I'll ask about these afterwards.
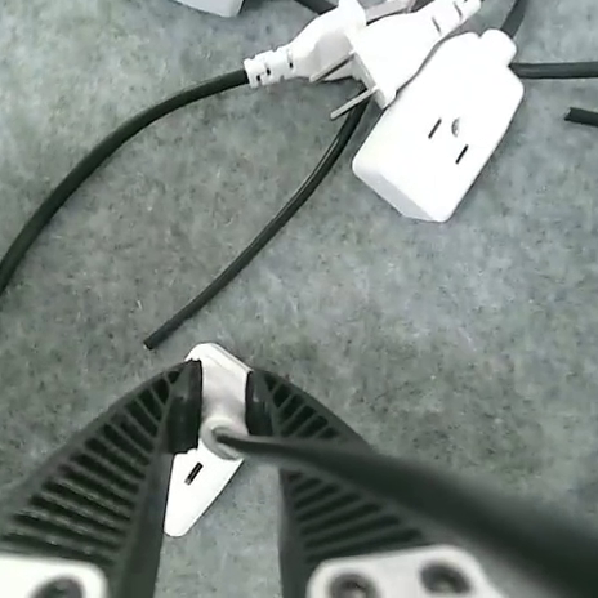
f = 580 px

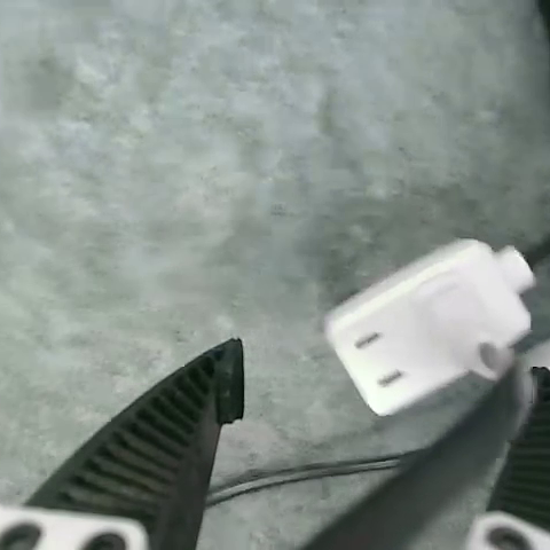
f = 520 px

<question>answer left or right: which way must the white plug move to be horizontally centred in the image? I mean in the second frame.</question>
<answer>left</answer>
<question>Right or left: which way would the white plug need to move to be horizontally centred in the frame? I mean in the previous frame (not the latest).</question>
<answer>left</answer>
